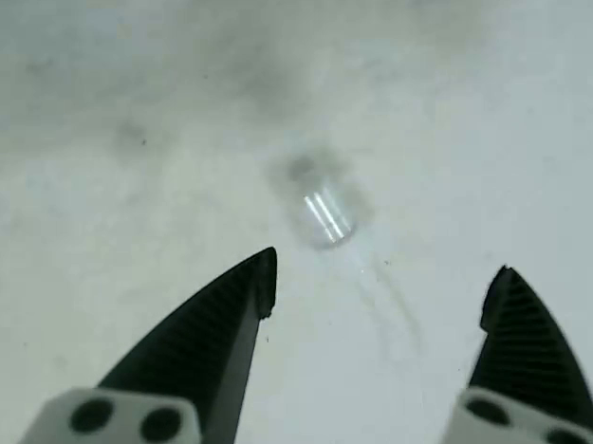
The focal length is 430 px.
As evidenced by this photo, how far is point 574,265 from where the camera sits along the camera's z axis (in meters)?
0.245

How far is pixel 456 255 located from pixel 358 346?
75mm

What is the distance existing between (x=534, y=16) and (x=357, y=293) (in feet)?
0.490

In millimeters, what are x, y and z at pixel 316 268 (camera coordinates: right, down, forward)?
(10, 23, 214)

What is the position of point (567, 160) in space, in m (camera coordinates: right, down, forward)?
(0.135, -0.031, 0.211)

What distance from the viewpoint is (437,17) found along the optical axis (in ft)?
0.567

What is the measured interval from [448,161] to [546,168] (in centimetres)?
5.4

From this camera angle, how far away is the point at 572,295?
0.256 meters

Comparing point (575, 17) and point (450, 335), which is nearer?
point (575, 17)

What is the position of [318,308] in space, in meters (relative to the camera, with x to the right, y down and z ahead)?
(0.012, 0.046, 0.225)

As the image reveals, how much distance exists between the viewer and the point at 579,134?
0.675 ft

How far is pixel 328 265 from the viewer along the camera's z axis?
21.5 centimetres

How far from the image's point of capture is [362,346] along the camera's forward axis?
242 millimetres

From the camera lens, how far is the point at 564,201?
0.729 ft

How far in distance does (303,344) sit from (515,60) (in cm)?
17.3

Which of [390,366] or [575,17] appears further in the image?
[390,366]

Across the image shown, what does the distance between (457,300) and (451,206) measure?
6.1cm

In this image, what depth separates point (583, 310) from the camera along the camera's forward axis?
264mm

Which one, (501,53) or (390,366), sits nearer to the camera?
(501,53)

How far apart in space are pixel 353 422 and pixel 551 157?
0.195 metres

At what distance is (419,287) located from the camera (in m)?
0.231
